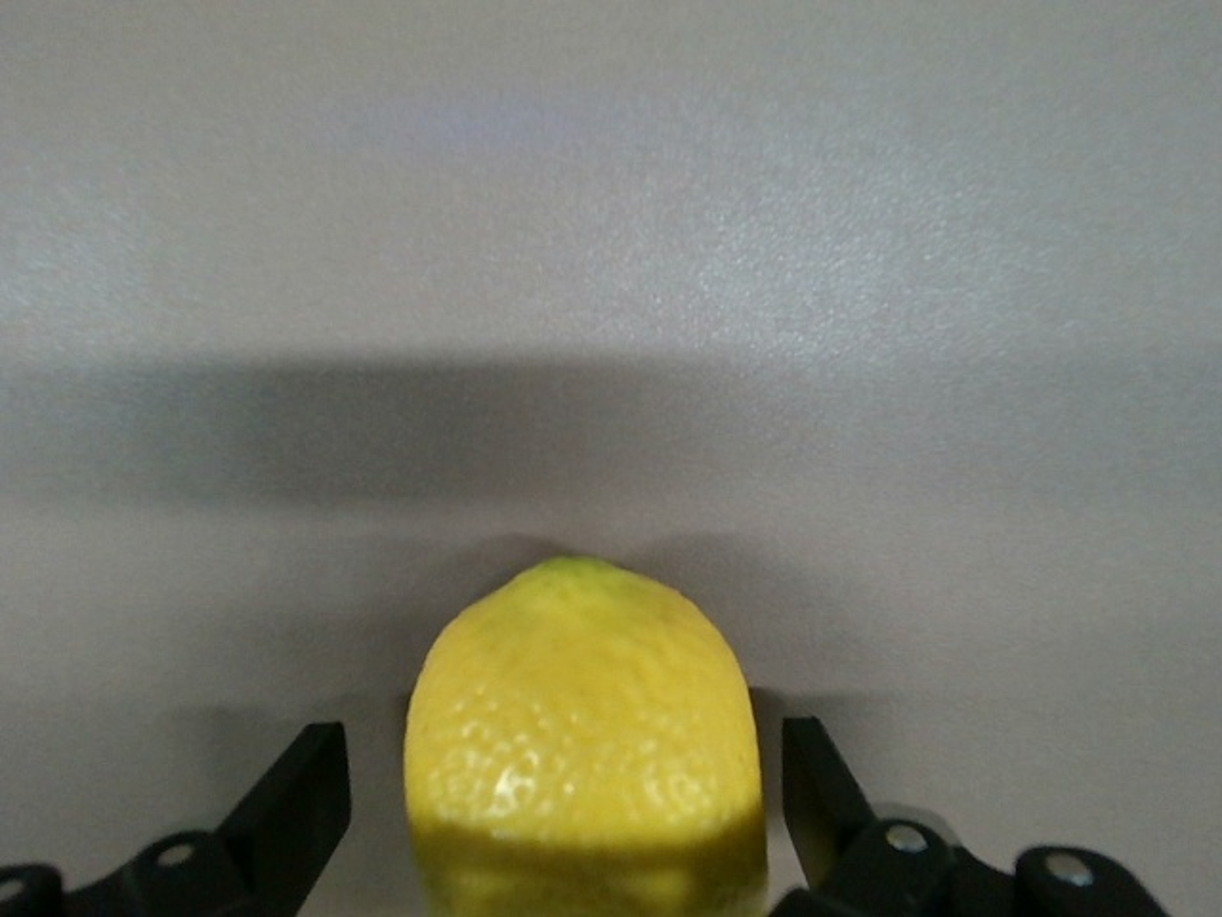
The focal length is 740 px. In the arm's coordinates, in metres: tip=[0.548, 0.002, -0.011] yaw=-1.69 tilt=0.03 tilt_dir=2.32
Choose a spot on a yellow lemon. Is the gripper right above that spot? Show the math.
Yellow lemon: at (583, 736)
Spot straight below the gripper: (567, 730)
Gap right in the image ≈ 0.007 m
Gap up in the image ≈ 0.028 m
Image right, in the arm's axes = (cos(yaw), sin(yaw)) = (cos(-1.69), sin(-1.69)) = (-0.119, -0.993)
Image up, in the arm's axes = (-sin(yaw), cos(yaw)) = (0.993, -0.119)
Move = gap right × image right + gap up × image up = 0.007 × (-0.119, -0.993) + 0.028 × (0.993, -0.119) = (0.027, -0.010) m
New position = tip + move = (0.548, 0.002) + (0.027, -0.010) = (0.575, -0.008) m
Length of the move = √(0.027² + (-0.010)²) = 0.029 m
Lined up (within 0.02 m)? 0.029 ≥ 0.02, so no
